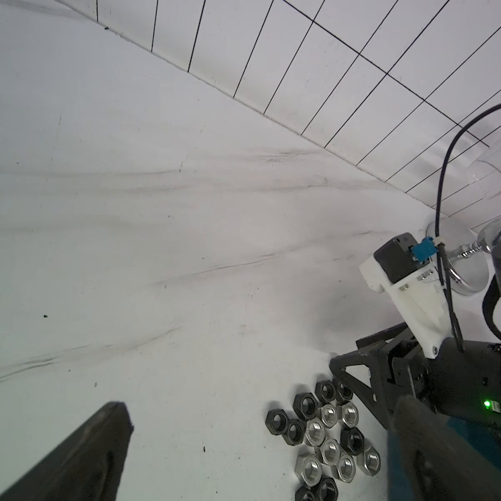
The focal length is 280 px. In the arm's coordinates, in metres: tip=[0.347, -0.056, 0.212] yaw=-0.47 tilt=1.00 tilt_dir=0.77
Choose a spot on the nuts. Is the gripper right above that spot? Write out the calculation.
Nuts: at (315, 432)
Going straight down, the gripper lands at: (152, 402)
Offset right in the picture: about 0.175 m
Offset up in the picture: about -0.029 m
Picture right, in the arm's axes = (cos(yaw), sin(yaw)) = (cos(-0.47), sin(-0.47)) = (0.892, -0.453)
Picture up, in the arm's axes = (-sin(yaw), cos(yaw)) = (0.453, 0.892)
Move = offset right * picture right + offset up * picture up = 0.175 * (0.892, -0.453) + (-0.029) * (0.453, 0.892) = (0.143, -0.105) m
Goal = tip + move = (0.347, -0.056) + (0.143, -0.105) = (0.490, -0.161) m
Length of the move = sqrt(0.143^2 + (-0.105)^2) = 0.177 m
Lined up (within 0.02 m)? 0.177 >= 0.02, so no
